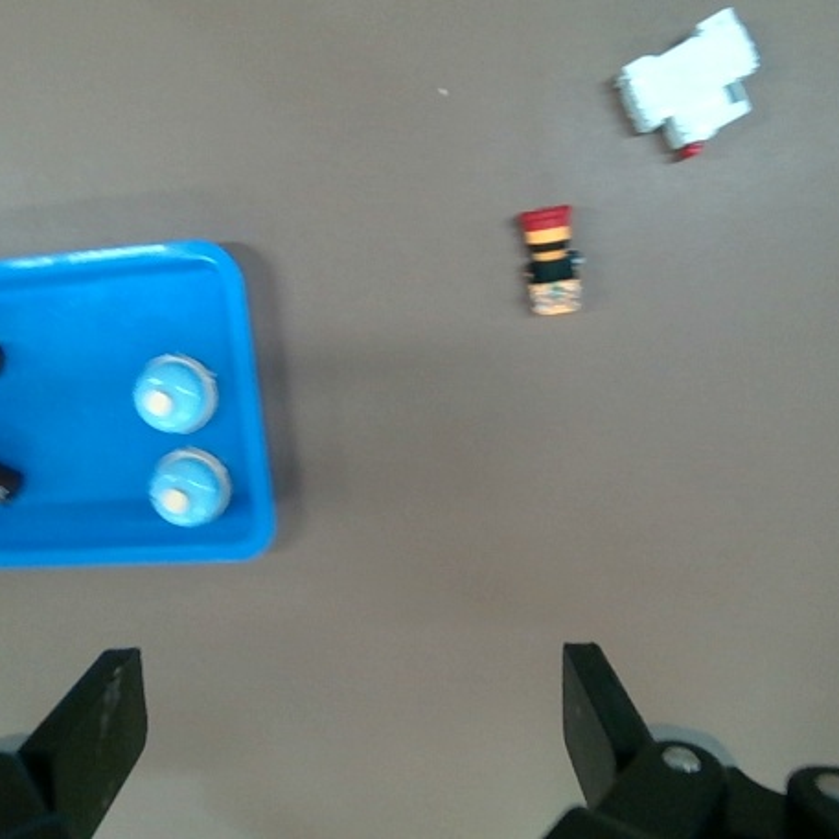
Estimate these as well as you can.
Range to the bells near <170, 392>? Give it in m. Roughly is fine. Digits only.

0.56

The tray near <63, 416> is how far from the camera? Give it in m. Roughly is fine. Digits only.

0.62

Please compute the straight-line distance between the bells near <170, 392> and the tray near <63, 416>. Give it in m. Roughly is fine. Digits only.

0.13

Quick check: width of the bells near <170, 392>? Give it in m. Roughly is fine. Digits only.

0.06

